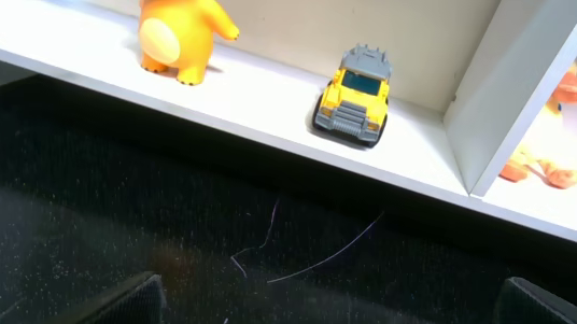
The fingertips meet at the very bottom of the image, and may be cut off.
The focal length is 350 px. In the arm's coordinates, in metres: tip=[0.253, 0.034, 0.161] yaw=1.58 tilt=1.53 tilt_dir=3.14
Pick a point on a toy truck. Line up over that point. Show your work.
Toy truck: pixel (354, 97)
Where the gripper would land: below the image
Error right in the image ≈ 0.021 m
Error up in the image ≈ 0.230 m
Image right, in the arm's axes = (cos(yaw), sin(yaw)) = (cos(1.58), sin(1.58)) = (-0.009, 1.000)
Image up, in the arm's axes = (-sin(yaw), cos(yaw)) = (-1.000, -0.009)
Move = error right × image right + error up × image up = 0.021 × (-0.009, 1.000) + 0.230 × (-1.000, -0.009) = (-0.230, 0.019) m
Goal = tip + move = (0.253, 0.034) + (-0.230, 0.019) = (0.023, 0.053) m
Length of the move = √((-0.230)² + 0.019²) = 0.231 m
Lined up before the move (within 0.02 m)? 0.231 ≥ 0.02, so no
